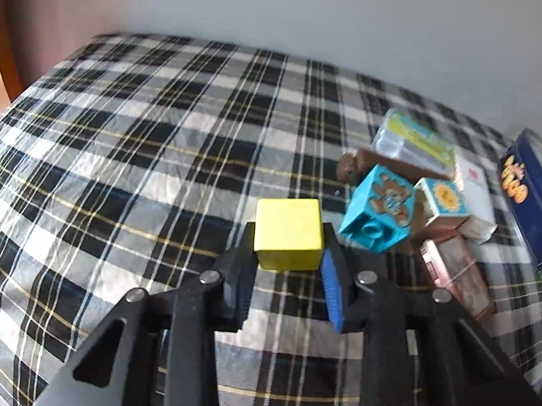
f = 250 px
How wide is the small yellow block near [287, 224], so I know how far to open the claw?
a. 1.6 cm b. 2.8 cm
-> b
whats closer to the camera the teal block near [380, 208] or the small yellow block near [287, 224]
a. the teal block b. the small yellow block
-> b
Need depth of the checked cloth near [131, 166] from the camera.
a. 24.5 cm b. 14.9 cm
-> b
